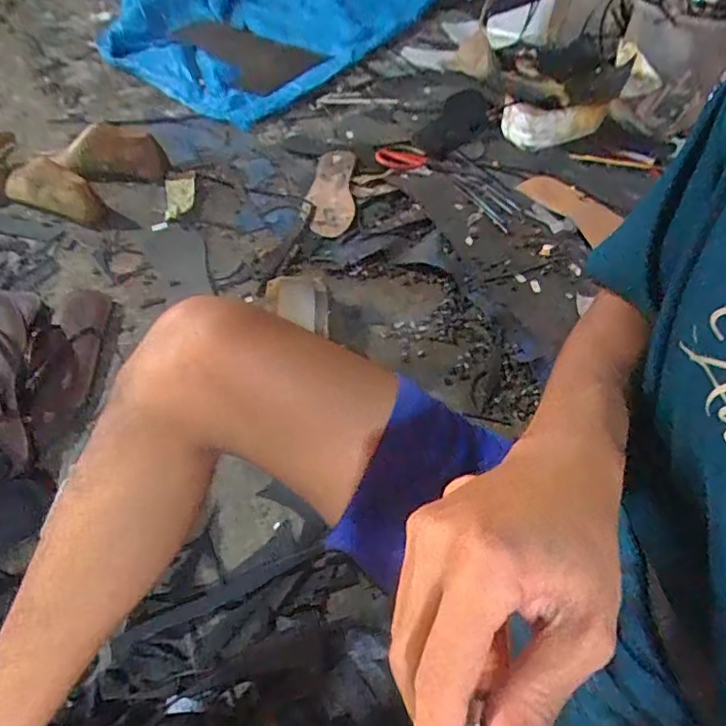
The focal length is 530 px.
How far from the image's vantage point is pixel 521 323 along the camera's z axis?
2.622 feet

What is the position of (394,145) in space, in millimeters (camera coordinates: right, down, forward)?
(66, -454, 1115)

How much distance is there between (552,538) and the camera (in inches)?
7.84

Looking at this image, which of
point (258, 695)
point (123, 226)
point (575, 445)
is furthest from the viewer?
point (123, 226)

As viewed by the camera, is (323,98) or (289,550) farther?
(323,98)

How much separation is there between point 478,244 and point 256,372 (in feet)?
2.13

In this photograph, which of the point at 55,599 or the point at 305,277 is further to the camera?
the point at 305,277

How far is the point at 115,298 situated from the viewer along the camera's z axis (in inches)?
30.86

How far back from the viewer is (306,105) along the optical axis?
125.5 centimetres

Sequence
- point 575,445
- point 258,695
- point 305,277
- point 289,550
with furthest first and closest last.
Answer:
point 305,277 → point 289,550 → point 258,695 → point 575,445

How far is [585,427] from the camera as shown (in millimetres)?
259

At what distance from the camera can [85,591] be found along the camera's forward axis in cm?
37.1

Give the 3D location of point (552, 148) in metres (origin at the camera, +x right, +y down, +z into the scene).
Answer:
(0.380, -0.431, 1.071)

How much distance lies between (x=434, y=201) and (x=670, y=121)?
0.56 meters

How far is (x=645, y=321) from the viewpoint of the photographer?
324 mm

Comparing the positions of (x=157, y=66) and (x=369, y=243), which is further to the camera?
(x=157, y=66)

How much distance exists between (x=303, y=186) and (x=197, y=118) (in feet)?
1.02

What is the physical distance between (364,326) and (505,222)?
13.79 inches

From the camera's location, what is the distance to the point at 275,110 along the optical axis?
1199 millimetres

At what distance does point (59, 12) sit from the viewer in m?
1.20

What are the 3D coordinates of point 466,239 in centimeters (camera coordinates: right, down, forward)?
(17.7, -21.1, 91.0)

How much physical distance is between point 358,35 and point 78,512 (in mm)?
1727

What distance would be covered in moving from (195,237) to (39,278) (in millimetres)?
236
